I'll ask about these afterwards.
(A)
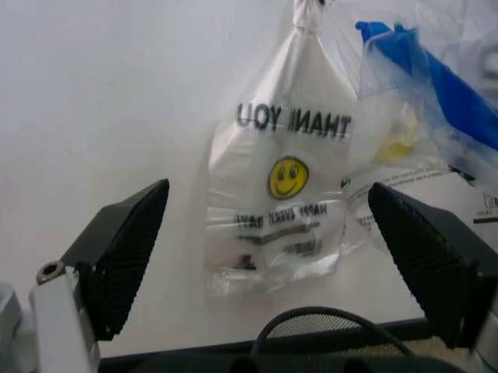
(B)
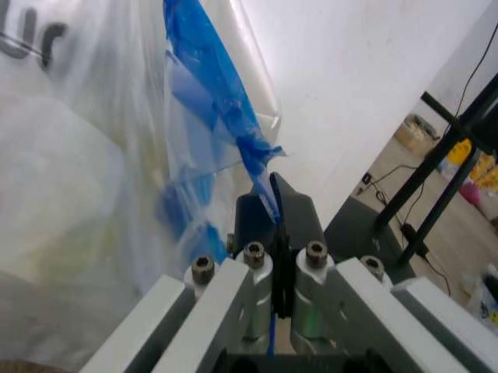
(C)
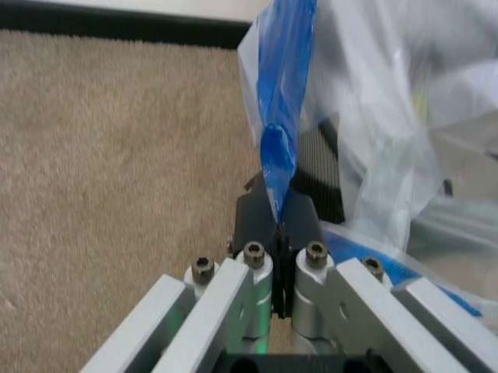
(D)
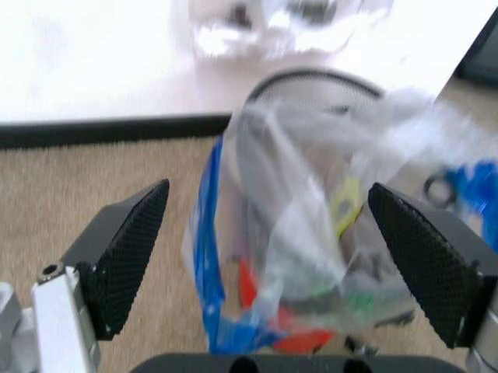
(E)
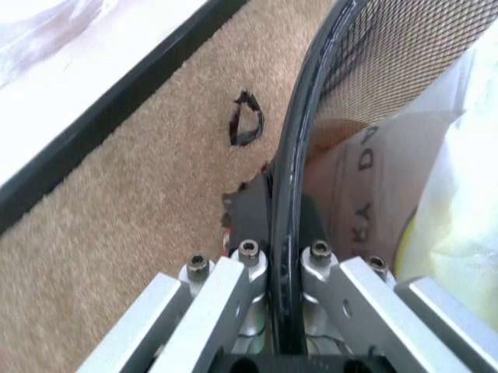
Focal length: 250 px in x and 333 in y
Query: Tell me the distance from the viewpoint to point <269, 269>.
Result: It's 9 cm away.
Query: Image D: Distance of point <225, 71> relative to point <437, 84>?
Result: Approximately 58 cm.
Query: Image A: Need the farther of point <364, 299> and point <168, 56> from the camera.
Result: point <364, 299>
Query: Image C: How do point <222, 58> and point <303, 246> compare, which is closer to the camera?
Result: Point <303, 246> is nearer the lens.
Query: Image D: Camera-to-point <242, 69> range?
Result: That's 51 cm.
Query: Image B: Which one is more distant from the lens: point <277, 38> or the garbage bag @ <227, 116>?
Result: It's point <277, 38>.
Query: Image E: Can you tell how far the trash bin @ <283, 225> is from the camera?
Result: The depth is 9 cm.
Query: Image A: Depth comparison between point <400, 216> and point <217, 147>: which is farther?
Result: Point <217, 147>.
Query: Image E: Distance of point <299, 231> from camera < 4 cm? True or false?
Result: False
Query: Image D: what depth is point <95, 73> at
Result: Point <95, 73> sits about 46 cm away.
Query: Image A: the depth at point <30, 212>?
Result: 44 cm, roughly.
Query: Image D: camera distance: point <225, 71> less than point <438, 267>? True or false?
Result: False
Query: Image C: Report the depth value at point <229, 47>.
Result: It's 53 cm away.
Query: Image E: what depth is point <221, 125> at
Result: 37 cm, roughly.
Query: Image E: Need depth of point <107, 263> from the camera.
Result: Approximately 31 cm.
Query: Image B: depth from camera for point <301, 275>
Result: About 9 cm.
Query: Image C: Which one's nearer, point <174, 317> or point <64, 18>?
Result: Point <174, 317> is closer.
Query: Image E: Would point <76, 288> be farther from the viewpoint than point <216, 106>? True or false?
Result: False
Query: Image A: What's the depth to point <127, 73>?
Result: 42 cm from the camera.
